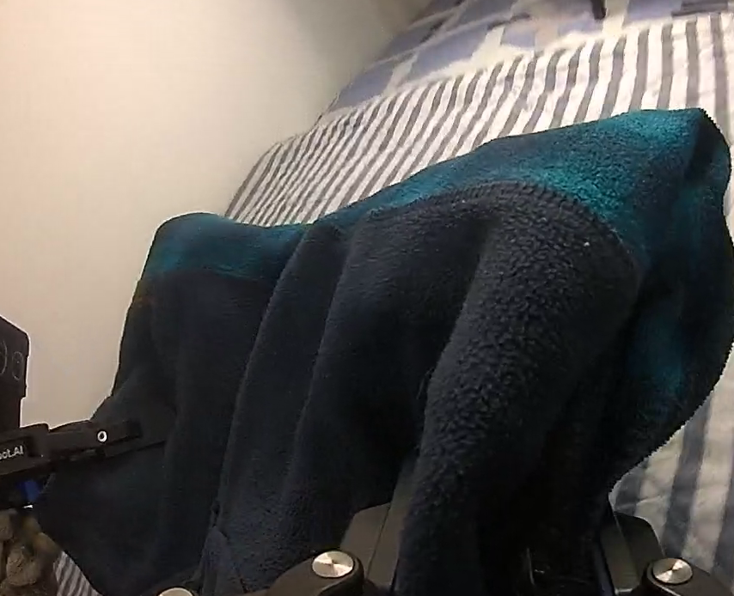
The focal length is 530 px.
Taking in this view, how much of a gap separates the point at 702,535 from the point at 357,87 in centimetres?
73.3

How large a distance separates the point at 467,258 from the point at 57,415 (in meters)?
0.537

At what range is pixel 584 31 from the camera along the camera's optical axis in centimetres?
46.5

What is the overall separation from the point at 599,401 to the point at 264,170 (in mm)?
620

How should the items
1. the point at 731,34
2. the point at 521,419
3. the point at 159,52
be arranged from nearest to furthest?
the point at 521,419
the point at 731,34
the point at 159,52

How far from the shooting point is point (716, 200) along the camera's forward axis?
86 millimetres

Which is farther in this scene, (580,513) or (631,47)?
(631,47)

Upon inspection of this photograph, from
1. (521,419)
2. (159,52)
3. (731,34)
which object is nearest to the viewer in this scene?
(521,419)

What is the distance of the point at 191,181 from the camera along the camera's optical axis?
2.123ft

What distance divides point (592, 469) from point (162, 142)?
655 millimetres

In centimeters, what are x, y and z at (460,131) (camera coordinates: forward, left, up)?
(44.1, -7.7, 14.6)

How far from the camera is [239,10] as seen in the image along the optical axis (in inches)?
27.78

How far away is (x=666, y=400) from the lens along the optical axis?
80 mm

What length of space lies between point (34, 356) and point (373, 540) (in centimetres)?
52.6

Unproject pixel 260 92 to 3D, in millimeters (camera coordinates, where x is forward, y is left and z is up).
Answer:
(739, 170, 303)

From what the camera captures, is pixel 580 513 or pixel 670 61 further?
pixel 670 61

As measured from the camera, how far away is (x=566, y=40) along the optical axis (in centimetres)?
46.7

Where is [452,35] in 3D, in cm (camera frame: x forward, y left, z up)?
(67.1, -10.3, 37.0)

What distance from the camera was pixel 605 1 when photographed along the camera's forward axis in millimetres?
499

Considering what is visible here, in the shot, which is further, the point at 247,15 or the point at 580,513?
the point at 247,15

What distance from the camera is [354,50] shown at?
2.908ft

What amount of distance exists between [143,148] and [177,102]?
0.274 ft

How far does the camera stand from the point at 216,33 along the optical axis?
0.675 metres
